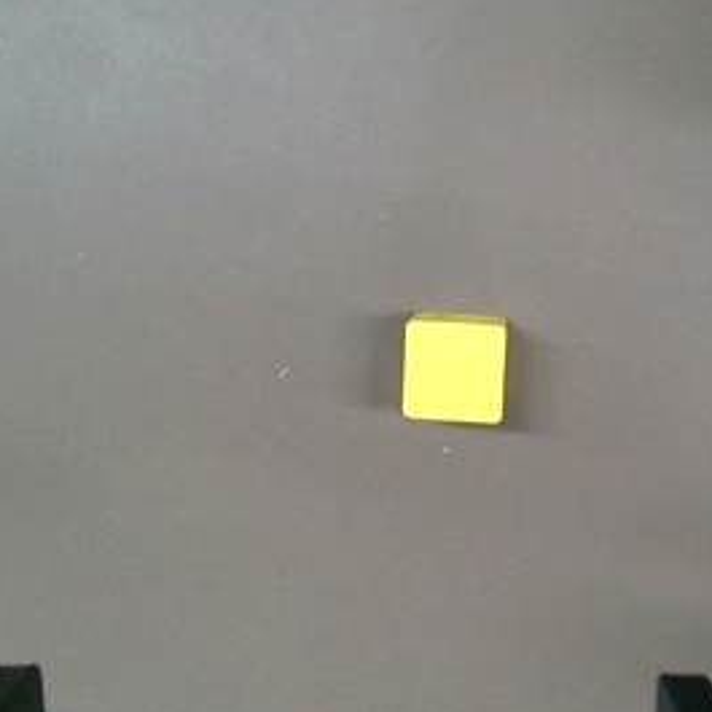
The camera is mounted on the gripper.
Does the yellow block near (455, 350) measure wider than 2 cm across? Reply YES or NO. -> YES
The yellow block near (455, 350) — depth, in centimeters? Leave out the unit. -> 52.1
